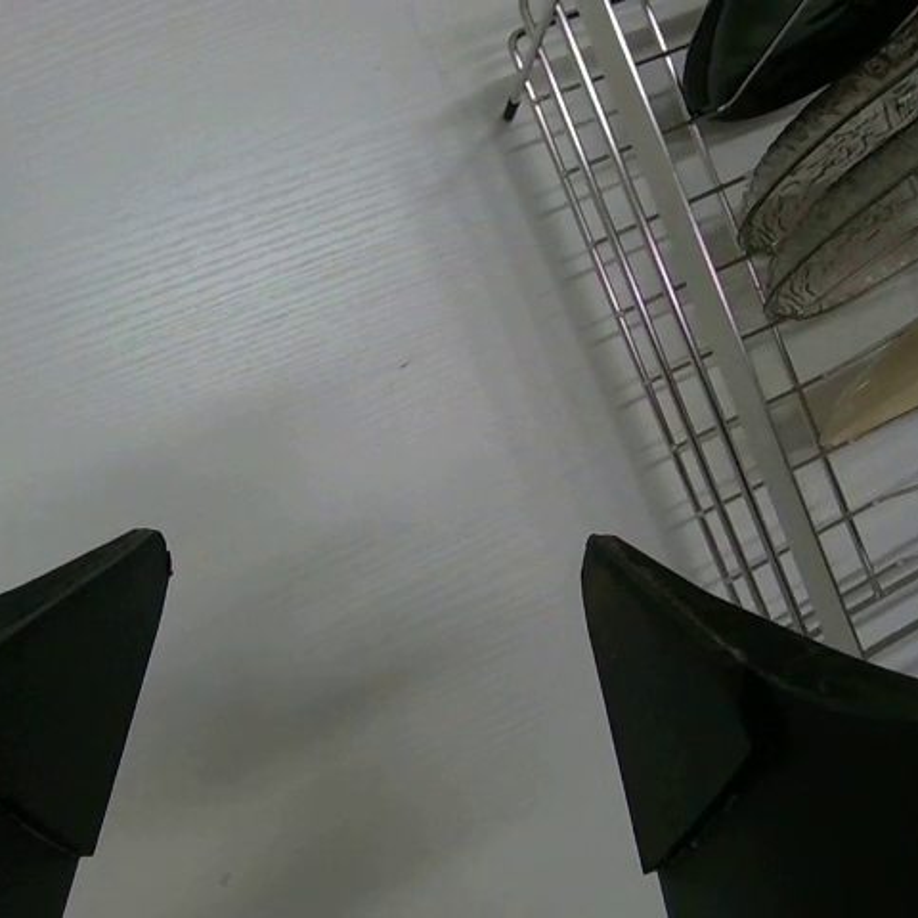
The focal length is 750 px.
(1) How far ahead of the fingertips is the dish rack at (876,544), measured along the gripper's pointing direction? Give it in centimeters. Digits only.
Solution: 11.5
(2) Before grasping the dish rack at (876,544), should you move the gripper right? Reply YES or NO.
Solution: YES
